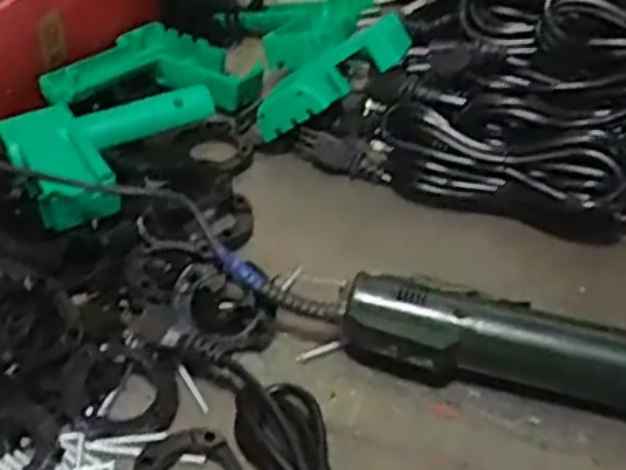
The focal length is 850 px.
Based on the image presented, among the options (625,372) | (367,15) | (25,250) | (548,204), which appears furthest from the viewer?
(367,15)

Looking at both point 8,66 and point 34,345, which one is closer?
point 34,345

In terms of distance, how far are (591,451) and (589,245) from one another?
150mm

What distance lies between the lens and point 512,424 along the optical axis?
0.446 meters

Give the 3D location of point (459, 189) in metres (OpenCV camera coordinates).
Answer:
(0.096, -0.030, 0.566)

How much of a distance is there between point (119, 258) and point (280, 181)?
14.8 centimetres

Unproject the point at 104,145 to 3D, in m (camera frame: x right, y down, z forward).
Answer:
(-0.143, -0.061, 0.575)

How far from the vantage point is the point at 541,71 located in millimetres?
561

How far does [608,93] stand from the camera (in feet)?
1.770

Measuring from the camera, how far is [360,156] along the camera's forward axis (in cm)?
60.2

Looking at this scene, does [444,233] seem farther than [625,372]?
Yes

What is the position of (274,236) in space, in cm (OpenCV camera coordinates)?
(-2.6, 0.1, 57.4)

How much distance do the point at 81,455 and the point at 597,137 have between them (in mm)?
357

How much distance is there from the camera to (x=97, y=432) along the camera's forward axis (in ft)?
1.396

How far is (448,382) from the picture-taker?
46.5cm

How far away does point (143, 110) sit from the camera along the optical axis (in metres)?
0.587

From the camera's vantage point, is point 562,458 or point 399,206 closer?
point 562,458

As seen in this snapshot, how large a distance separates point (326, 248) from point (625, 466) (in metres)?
0.225

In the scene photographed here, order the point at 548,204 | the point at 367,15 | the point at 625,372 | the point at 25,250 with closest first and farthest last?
the point at 625,372
the point at 25,250
the point at 548,204
the point at 367,15

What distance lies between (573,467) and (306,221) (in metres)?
0.236

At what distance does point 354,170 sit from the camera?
59.8cm

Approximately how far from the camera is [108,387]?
0.453 meters

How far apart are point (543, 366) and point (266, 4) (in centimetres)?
43.9
